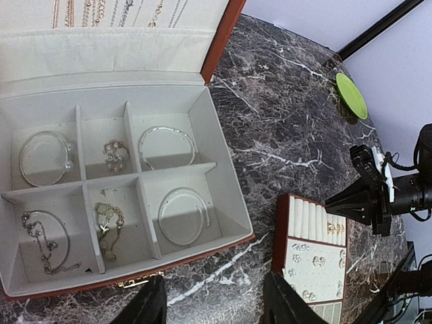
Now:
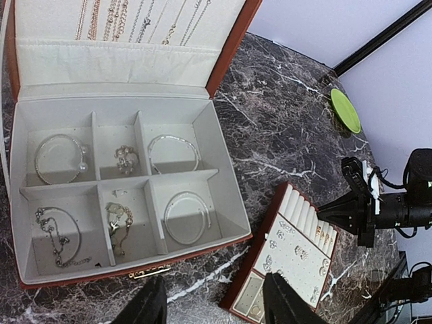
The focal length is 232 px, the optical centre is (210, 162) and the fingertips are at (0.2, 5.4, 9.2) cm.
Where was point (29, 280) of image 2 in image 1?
[14, 291]
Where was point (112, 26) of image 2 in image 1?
[90, 10]
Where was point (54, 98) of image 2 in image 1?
[33, 94]
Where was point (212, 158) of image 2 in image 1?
[210, 151]
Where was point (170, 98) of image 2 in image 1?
[161, 86]
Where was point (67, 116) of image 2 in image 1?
[50, 111]
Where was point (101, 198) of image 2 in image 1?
[87, 200]
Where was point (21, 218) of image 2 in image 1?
[5, 224]
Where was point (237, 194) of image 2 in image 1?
[237, 189]
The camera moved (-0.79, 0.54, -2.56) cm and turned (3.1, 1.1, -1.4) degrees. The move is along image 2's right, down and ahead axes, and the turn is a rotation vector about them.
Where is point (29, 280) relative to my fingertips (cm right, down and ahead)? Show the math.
Same point in image 1: (14, 291)
Lens distortion: too large to triangulate
Depth: about 12.4 cm
Right of the camera: about -13.9 cm
Down from the camera: about 9.1 cm
From the fingertips = (right, down, depth) - fingertips = (-13.9, 9.1, 12.4) - (0.2, 5.4, 9.2) = (-14.1, 3.7, 3.2) cm
Between the fingers? no
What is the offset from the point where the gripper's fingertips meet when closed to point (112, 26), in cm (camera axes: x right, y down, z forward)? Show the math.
Same point in image 1: (90, 10)
Lens distortion: too large to triangulate
Depth: about 17.5 cm
Right of the camera: about -9.0 cm
Down from the camera: about -12.5 cm
From the fingertips = (right, down, depth) - fingertips = (-9.0, -12.5, 17.5) - (0.2, 5.4, 9.2) = (-9.2, -17.9, 8.3) cm
Between the fingers? no
